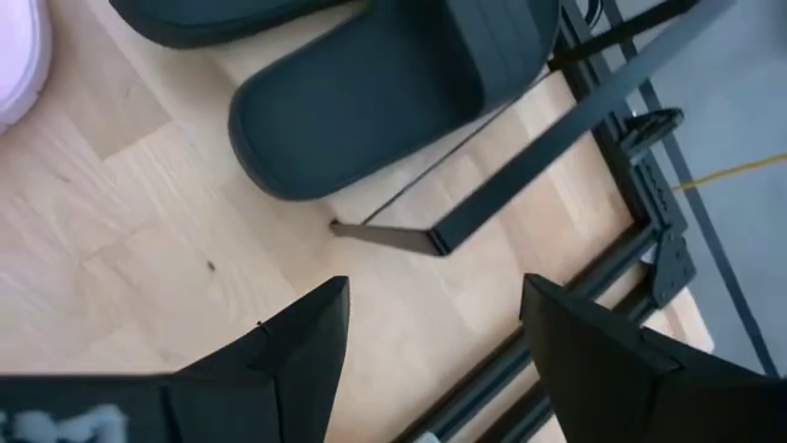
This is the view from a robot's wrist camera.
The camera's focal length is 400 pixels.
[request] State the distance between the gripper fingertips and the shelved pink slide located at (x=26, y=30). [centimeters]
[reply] approx 26.2 cm
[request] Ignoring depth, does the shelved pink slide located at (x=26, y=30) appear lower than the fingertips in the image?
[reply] No.
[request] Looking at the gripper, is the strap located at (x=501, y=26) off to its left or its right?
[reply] The answer is right.
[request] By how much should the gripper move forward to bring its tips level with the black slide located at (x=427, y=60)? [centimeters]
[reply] About 15.8 cm.
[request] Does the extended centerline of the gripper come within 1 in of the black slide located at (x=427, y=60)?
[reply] no
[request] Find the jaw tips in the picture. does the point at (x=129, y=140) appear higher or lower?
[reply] The point at (x=129, y=140) is higher in the picture.
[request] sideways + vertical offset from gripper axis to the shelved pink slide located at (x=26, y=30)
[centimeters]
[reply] Go 20.8 cm to the left and 7.8 cm up.
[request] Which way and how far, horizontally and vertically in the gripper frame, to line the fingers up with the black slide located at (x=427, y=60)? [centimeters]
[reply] In the gripper frame, pointing the fingers straight at the black slide located at (x=427, y=60) calls for a shift of 0.9 cm to the right and 6.3 cm up.
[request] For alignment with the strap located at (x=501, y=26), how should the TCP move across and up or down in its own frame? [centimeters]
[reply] Aligning the claw with the strap located at (x=501, y=26) in the end effector's frame takes 5.0 cm to the right and 8.1 cm up.
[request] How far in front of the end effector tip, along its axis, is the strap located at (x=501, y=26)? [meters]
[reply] The strap located at (x=501, y=26): 0.155 m.
